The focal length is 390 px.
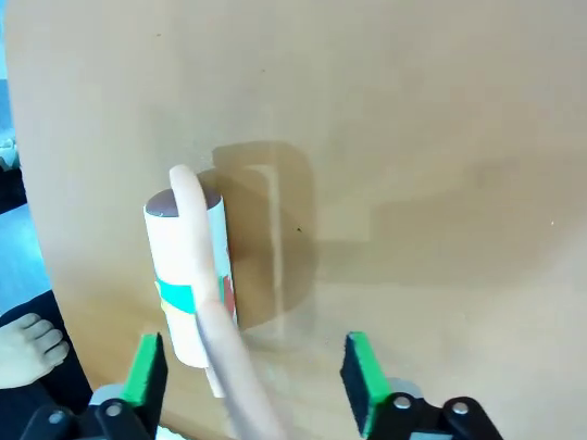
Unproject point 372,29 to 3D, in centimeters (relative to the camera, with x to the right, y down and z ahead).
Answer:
(3.5, -8.3, 15.6)

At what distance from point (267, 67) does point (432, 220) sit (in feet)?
0.356

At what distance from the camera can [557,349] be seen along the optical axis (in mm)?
174

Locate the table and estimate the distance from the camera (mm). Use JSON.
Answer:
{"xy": [428, 115], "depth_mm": 162}

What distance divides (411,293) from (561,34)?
148 millimetres

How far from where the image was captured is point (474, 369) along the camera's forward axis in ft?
0.666

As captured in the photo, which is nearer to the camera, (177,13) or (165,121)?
(177,13)

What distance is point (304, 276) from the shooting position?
0.228 meters

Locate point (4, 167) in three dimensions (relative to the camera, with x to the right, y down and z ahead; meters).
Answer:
(-1.308, -0.249, 1.440)

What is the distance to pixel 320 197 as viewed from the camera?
202 millimetres

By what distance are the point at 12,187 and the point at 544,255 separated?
1.782 m

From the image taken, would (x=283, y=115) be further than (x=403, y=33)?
Yes

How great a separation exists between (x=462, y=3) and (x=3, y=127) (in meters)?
1.968

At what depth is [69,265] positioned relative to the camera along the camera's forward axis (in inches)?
12.67

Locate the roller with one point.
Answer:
(186, 278)

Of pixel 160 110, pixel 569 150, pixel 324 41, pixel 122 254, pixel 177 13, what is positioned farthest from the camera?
pixel 122 254

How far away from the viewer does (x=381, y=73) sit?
16.2 cm

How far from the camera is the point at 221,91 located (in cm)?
20.1

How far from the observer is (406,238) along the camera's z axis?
191mm
